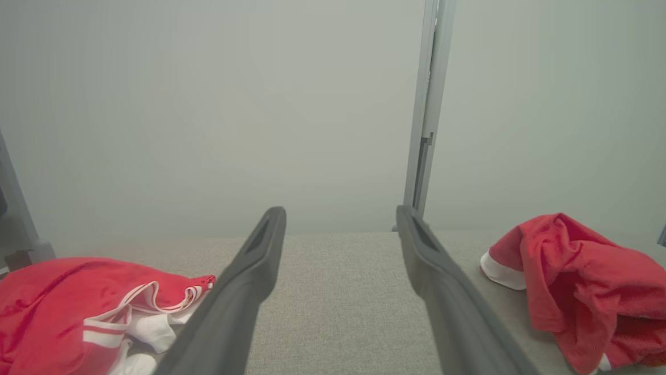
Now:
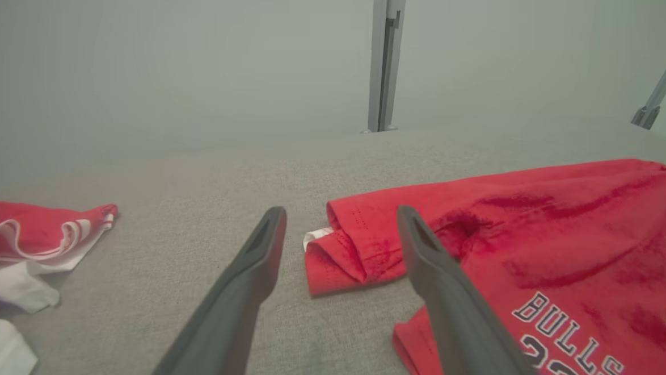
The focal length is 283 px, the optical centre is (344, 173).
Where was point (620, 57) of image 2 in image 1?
[640, 173]
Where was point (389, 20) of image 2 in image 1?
[424, 139]
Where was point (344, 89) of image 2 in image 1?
[382, 189]
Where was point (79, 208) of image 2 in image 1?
[183, 275]
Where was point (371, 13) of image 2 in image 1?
[408, 133]
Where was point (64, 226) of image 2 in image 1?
[187, 290]
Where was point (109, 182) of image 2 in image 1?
[202, 255]
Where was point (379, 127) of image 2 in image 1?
hidden
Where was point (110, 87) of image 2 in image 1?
[199, 174]
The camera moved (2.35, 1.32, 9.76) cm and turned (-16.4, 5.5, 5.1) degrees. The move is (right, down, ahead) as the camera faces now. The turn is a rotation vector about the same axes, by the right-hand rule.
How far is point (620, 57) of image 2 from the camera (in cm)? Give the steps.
In image 1: (640, 173)
Lens distortion: too large to triangulate
Estimated depth ≈ 79.8 cm
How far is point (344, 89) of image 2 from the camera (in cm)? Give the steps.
In image 1: (382, 189)
Lens distortion: small
With the camera's turn undone = (382, 189) rotated by (16.4, -5.5, -5.1) degrees = (353, 105)
Disparity in y = 105 - 89 = 16 px
Pixels from centre = 105 - 173 = -68 px
Depth = (focal length × move down - pixels from centre × move ahead) / disparity = (283 × 1.32 - (-68) × 9.76) / 16 = (373.56 - (-663.68)) / 16 = 1037.24 / 16 = 64.8 cm
